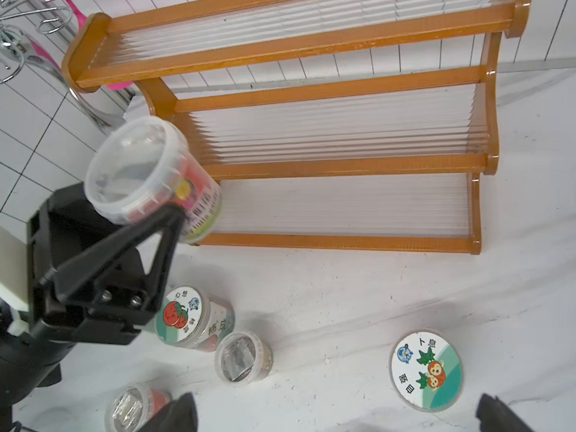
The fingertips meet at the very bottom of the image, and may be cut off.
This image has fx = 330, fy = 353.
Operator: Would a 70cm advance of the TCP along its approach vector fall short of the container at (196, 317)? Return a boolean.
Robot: False
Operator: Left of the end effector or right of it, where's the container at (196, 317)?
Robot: Left.
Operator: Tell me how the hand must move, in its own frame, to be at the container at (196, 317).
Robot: Left 19.6cm, then down 21.9cm, then forward 29.7cm.
